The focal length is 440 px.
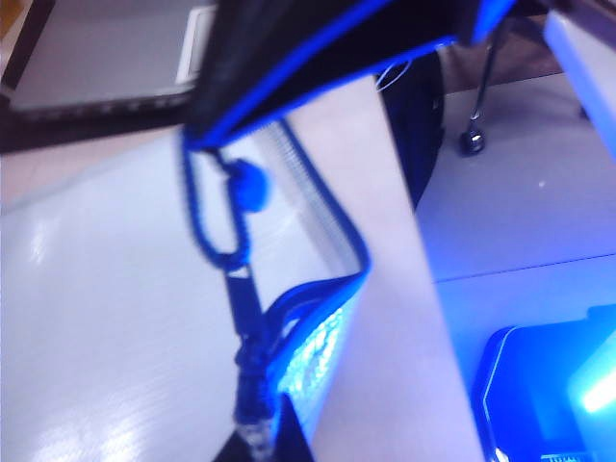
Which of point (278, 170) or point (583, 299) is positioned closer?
point (278, 170)

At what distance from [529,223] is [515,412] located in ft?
1.505

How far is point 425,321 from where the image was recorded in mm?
232

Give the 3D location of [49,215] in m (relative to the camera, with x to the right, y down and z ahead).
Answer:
(-0.183, -0.012, 0.301)

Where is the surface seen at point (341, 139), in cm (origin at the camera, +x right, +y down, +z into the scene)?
(1.7, -6.5, 30.3)

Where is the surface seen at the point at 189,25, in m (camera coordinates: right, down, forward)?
(-0.102, -0.165, 0.351)

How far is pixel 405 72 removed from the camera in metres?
0.801

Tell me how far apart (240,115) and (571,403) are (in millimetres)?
893

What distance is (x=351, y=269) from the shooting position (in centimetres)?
25.2

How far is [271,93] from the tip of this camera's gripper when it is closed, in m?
0.074

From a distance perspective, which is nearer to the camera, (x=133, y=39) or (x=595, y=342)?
(x=133, y=39)

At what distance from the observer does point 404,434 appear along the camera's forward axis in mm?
206

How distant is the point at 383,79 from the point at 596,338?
634 millimetres

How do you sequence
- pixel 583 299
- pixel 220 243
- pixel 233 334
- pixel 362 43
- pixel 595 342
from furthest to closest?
pixel 583 299
pixel 595 342
pixel 220 243
pixel 233 334
pixel 362 43

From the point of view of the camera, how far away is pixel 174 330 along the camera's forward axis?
9.68 inches

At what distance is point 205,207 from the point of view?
0.289 m

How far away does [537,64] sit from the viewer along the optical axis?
1.247 metres

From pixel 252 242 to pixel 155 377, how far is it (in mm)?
92

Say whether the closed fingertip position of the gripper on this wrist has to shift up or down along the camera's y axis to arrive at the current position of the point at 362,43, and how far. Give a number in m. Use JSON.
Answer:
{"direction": "up", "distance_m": 0.088}

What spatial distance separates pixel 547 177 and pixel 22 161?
1116 mm

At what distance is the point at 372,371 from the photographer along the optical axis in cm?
22.2

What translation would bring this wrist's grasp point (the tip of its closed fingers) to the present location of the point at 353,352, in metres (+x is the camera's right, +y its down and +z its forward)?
(0.029, 0.025, 0.133)

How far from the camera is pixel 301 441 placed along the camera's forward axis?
80 mm

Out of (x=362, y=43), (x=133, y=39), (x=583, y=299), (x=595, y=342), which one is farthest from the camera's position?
(x=583, y=299)

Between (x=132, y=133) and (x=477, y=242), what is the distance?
0.894 metres

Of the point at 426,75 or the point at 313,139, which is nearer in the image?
the point at 313,139

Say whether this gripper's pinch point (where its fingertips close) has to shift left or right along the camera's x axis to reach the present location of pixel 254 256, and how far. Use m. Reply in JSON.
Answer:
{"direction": "left", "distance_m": 0.028}
